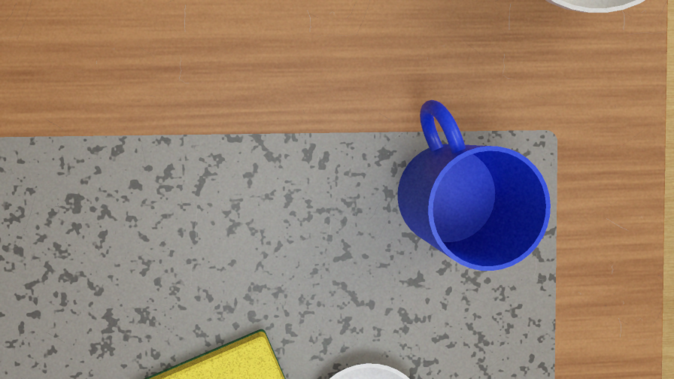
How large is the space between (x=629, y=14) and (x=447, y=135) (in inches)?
8.53

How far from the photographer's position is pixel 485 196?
1.823ft

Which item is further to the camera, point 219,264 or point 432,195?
point 219,264

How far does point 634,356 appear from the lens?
586mm

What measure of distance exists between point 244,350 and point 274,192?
12.0 centimetres

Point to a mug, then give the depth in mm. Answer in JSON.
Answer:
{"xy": [472, 197], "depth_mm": 555}

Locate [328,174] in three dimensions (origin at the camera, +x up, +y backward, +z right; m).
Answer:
(0.012, -0.546, -0.007)

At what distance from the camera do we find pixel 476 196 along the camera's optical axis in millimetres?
555

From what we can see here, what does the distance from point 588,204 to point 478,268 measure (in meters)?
0.167

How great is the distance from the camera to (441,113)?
18.28 inches

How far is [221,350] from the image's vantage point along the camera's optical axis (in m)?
0.533

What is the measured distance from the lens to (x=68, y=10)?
1.707 ft

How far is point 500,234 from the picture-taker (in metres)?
0.513

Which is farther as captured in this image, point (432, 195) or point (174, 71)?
point (174, 71)

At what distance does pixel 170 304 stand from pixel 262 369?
0.284ft

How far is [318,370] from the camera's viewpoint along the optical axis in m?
0.557

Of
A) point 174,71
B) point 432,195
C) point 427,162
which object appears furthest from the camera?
point 174,71

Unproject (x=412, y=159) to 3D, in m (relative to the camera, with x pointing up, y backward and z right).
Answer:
(0.024, -0.551, 0.059)
